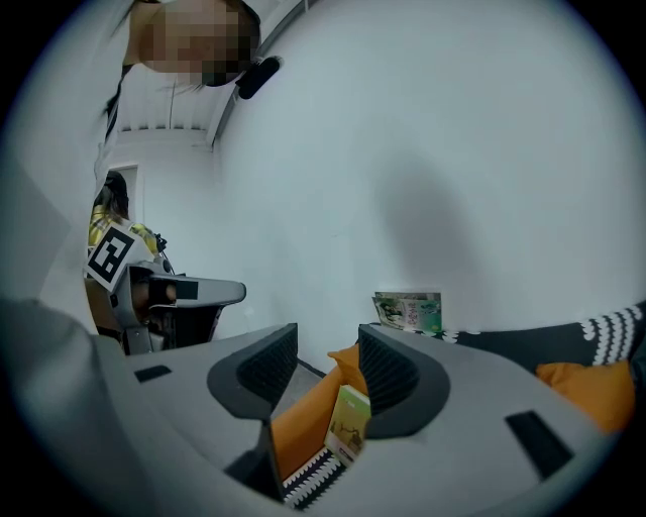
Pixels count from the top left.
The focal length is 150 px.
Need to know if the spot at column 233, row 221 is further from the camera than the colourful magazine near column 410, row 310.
Yep.
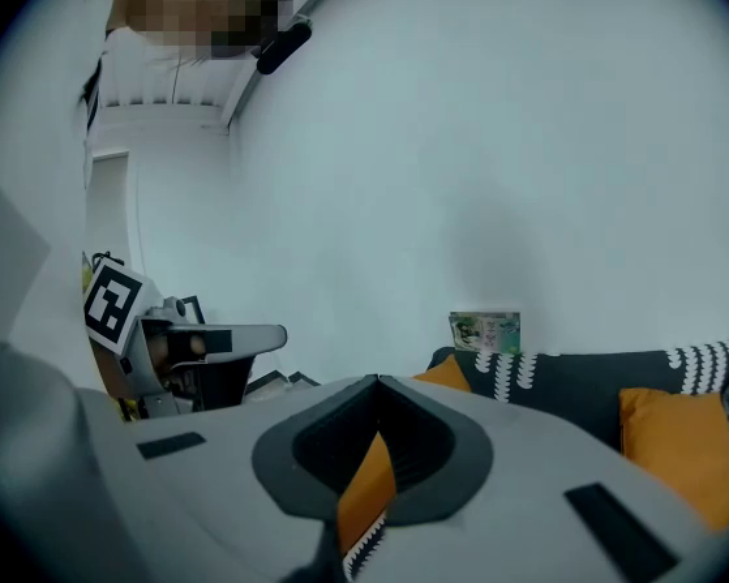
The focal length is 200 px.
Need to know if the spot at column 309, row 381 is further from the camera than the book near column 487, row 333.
Yep.
